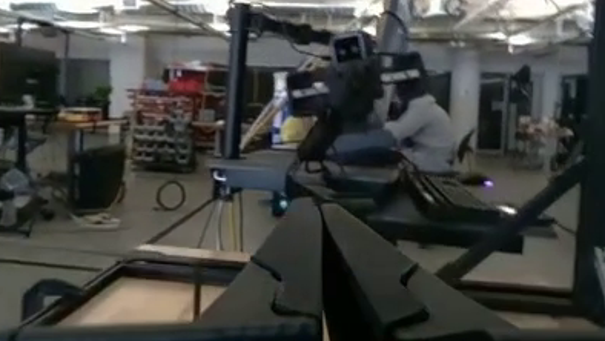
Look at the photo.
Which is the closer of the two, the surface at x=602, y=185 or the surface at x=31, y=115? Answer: The surface at x=602, y=185 is closer to the camera.
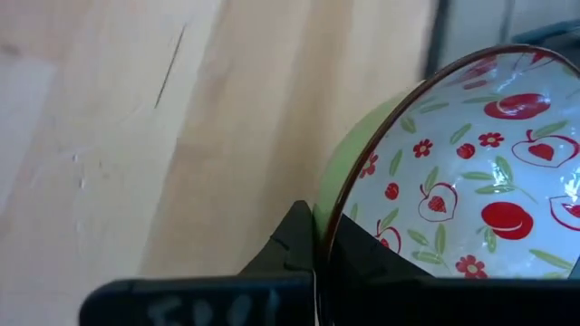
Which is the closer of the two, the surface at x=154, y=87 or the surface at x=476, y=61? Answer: The surface at x=476, y=61 is closer to the camera.
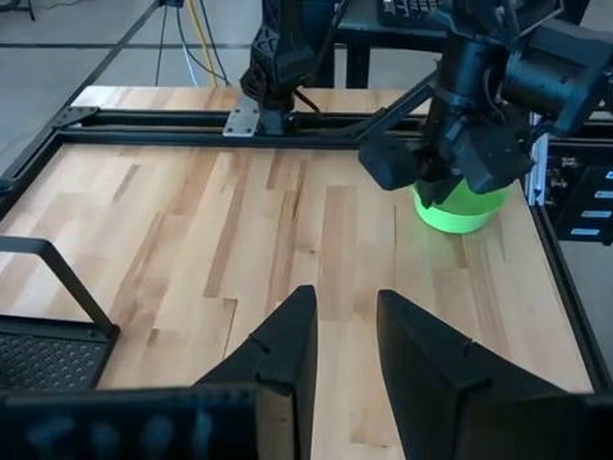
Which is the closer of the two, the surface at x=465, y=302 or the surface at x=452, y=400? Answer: The surface at x=452, y=400 is closer to the camera.
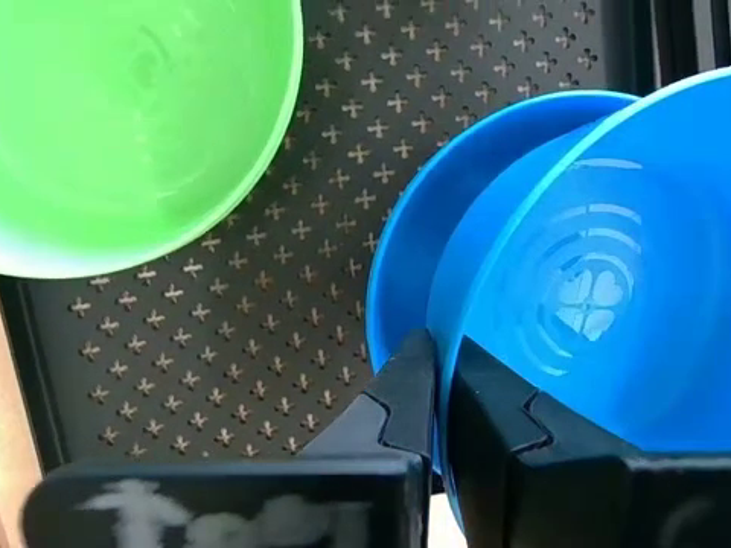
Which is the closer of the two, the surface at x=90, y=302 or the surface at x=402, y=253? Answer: The surface at x=402, y=253 is closer to the camera.
